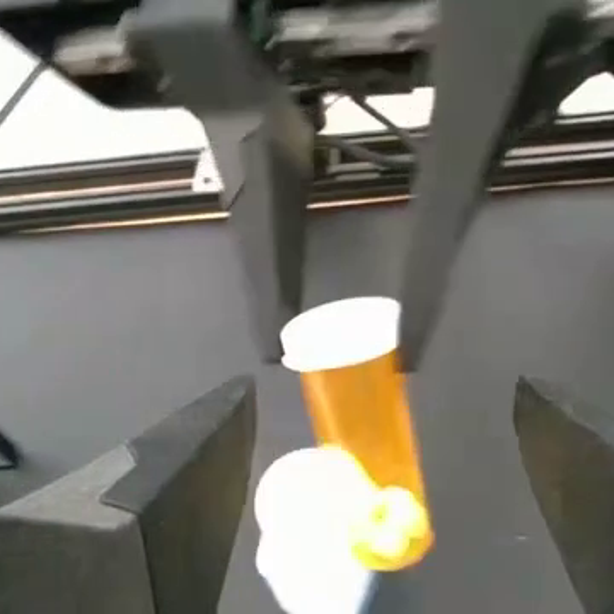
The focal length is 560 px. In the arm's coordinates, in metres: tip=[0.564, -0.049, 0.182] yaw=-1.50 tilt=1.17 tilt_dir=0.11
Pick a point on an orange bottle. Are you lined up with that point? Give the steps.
Orange bottle: at (359, 418)
Spot straight below the gripper: (387, 513)
Offset right in the image ≈ -0.005 m
Offset up in the image ≈ 0.009 m
Image right, in the arm's axes = (cos(yaw), sin(yaw)) = (cos(-1.50), sin(-1.50)) = (0.071, -0.997)
Image up, in the arm's axes = (-sin(yaw), cos(yaw)) = (0.997, 0.071)
Move = offset right · image right + offset up · image up = -0.005 · (0.071, -0.997) + 0.009 · (0.997, 0.071) = (0.009, 0.006) m
Goal = tip + move = (0.564, -0.049) + (0.009, 0.006) = (0.573, -0.043) m
Length of the move = √(0.009² + 0.006²) = 0.011 m
Lined up (within 0.02 m)? 0.011 < 0.02, so yes
